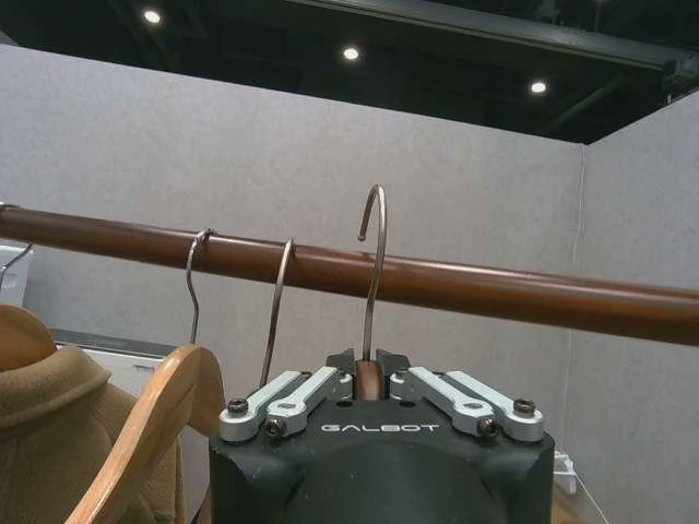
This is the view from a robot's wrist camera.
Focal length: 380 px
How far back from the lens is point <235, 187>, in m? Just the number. 1.151
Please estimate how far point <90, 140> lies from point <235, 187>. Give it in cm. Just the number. 45.0
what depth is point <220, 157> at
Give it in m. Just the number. 1.150
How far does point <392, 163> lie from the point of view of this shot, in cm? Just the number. 115.2
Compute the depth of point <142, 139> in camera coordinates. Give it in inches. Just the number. 44.5
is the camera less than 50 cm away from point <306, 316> No
